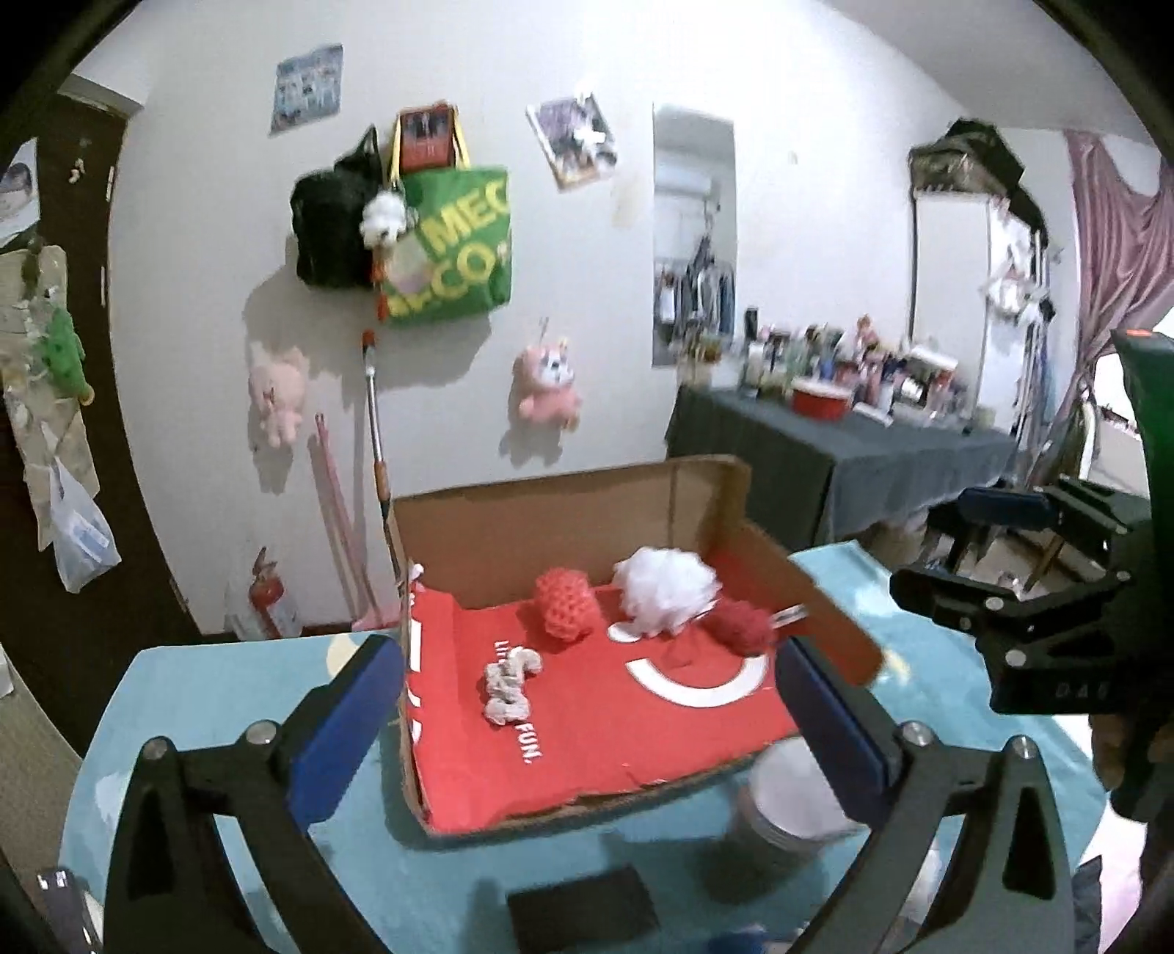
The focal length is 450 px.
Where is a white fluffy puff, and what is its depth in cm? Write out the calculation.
Pixel: (665, 587)
Opposite edges: (624, 614), (701, 560)
Span in pixels = √((701 − 624)² + (614 − 560)²) = 94 px
Physical span ≈ 8.9 cm
Depth = focal length × physical span / span in pixels = 450 × 8.9 / 94 = 42.6 cm
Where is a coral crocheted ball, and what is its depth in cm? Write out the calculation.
Pixel: (563, 601)
Opposite edges: (555, 568), (579, 639)
Span in pixels = √((579 − 555)² + (639 − 568)²) = 75 px
Physical span ≈ 7.0 cm
Depth = focal length × physical span / span in pixels = 450 × 7.0 / 75 = 42.0 cm
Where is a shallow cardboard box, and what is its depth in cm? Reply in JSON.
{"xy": [558, 529], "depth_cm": 44.3}
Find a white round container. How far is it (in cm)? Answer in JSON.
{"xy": [785, 799], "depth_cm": 15.0}
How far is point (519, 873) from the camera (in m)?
0.214
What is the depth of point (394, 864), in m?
0.207
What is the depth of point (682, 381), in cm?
134.5
